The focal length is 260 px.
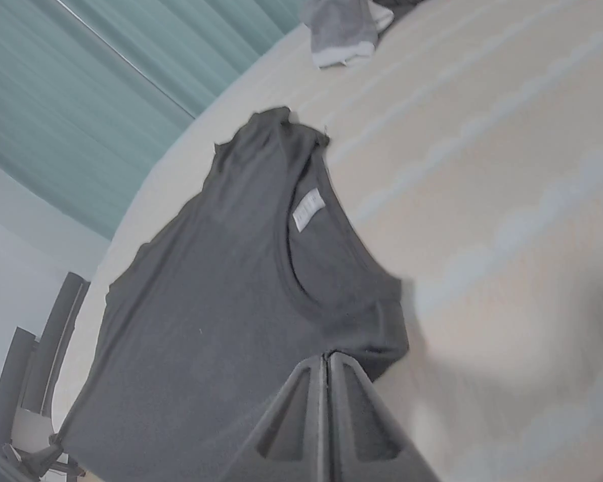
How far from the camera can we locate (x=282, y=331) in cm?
15.9

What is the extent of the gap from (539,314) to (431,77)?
21.7cm

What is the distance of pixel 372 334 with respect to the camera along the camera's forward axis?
0.114 meters

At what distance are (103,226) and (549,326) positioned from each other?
9.553 ft

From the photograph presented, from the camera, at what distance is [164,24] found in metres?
1.105

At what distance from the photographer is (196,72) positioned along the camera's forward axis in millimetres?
1344

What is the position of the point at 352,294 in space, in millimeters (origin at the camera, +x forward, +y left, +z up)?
(136, -27, -29)

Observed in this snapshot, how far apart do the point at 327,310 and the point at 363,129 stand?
6.58 inches

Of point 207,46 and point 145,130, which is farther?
point 145,130

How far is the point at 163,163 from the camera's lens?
3.807 ft

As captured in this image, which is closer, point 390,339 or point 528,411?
point 528,411

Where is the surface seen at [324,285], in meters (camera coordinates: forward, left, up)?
(0.155, -0.013, -0.026)

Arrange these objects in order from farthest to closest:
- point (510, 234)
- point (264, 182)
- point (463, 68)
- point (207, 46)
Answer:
point (207, 46) → point (264, 182) → point (463, 68) → point (510, 234)

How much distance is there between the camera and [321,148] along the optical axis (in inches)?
9.82

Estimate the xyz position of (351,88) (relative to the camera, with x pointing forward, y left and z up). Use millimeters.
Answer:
(284, -59, 184)

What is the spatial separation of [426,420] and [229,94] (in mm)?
1140

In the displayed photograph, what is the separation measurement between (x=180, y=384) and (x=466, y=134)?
295 millimetres

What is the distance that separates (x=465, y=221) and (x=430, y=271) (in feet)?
0.107

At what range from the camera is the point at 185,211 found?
0.427 metres

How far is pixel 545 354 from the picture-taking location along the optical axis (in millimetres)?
71

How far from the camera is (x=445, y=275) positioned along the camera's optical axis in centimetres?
11.6

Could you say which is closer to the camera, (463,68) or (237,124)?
(463,68)

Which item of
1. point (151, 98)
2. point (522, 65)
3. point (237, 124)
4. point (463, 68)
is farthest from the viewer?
point (151, 98)
